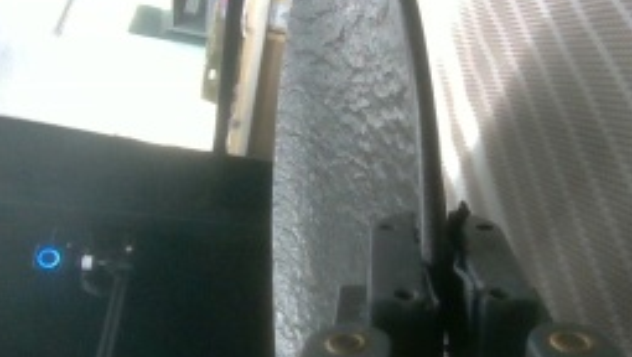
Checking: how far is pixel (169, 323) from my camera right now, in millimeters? Approximately 1565 mm.
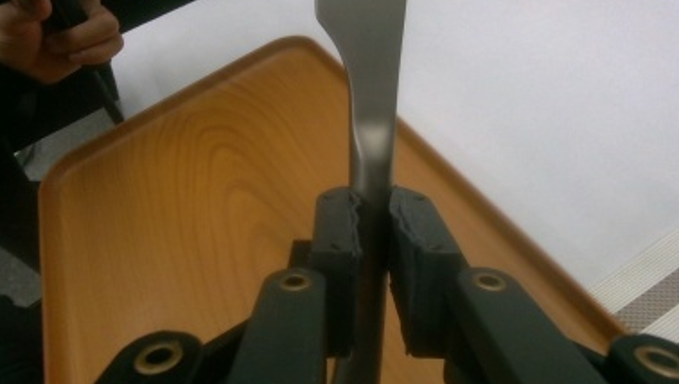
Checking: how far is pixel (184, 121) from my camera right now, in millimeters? Approximately 339 mm.
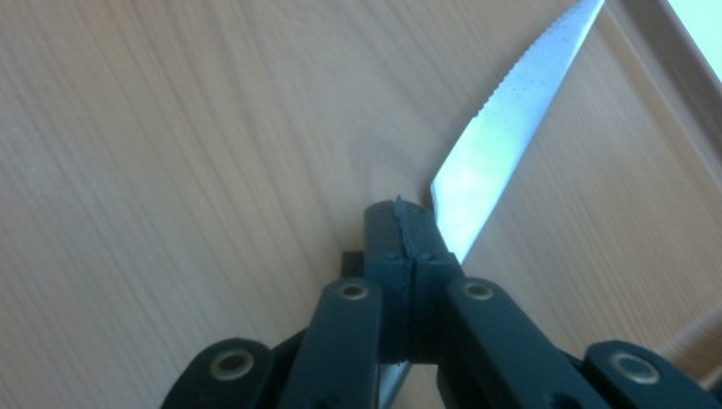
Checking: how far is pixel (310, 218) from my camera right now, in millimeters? Approximately 113 mm.
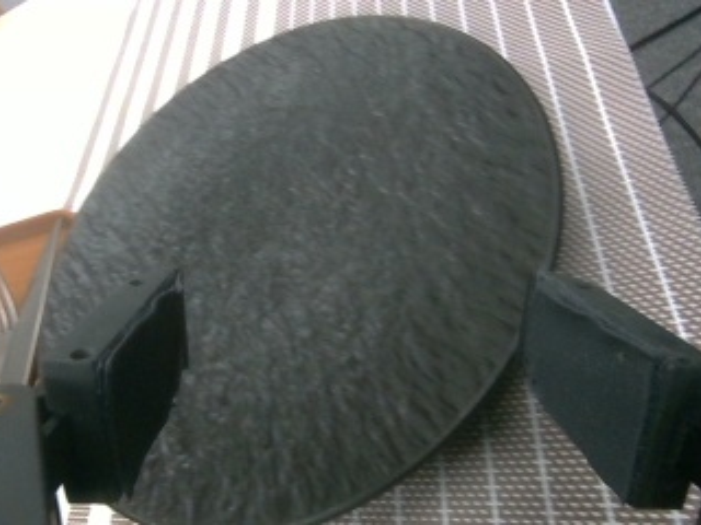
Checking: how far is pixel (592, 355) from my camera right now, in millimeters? Approximately 78 mm.
